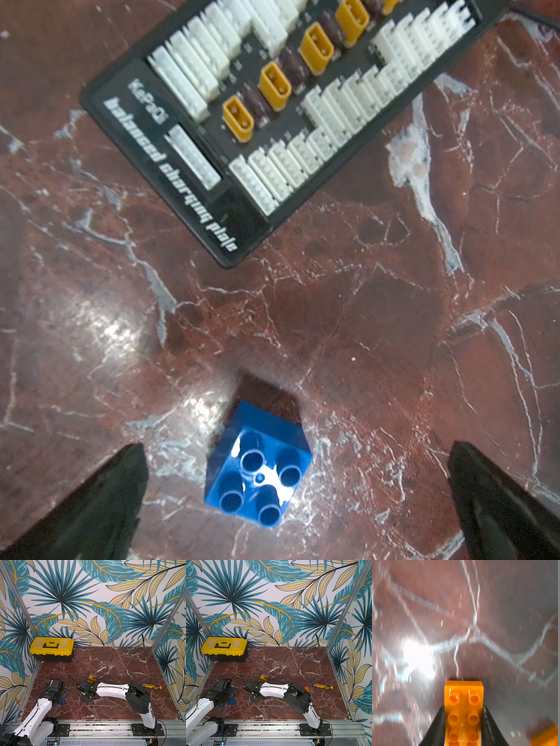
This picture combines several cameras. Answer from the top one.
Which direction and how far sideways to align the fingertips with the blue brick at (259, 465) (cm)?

left: 1.3cm

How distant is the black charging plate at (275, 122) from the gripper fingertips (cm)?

around 10.2cm

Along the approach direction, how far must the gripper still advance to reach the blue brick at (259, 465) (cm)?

around 1.1cm

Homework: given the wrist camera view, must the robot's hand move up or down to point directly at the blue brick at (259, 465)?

down

